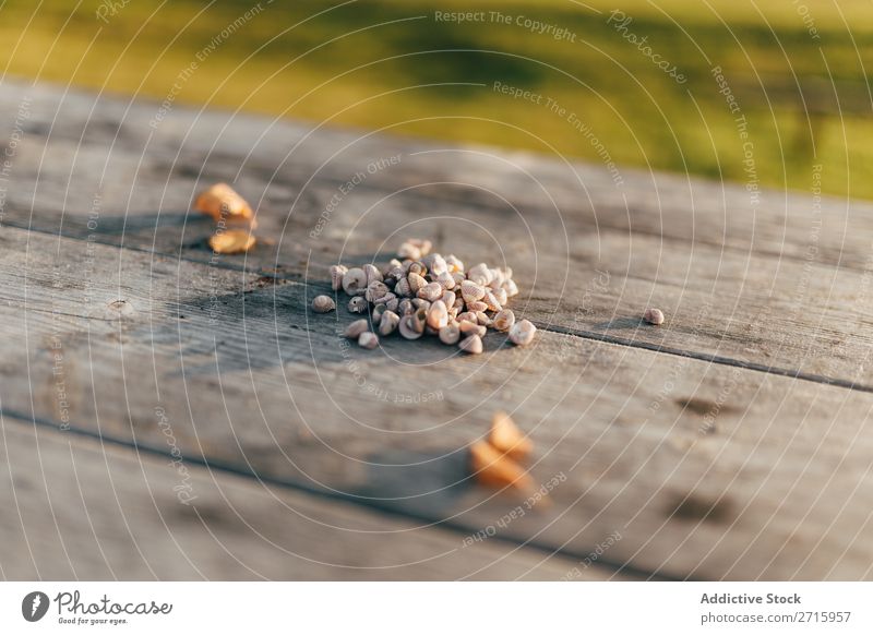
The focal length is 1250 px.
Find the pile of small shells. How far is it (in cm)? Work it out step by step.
Position in the image: (428, 300)
Edge pixels: (319, 296), (535, 326)
Size in pixels = √((535 − 319)² + (326 − 296)²) = 218 px
Real size ≈ 12.5 cm
Distance = focal length × real size / size in pixels = 1250 × 12.5 / 218 = 71.7 cm
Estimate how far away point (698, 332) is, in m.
0.721
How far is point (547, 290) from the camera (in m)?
0.759
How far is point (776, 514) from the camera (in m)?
0.590
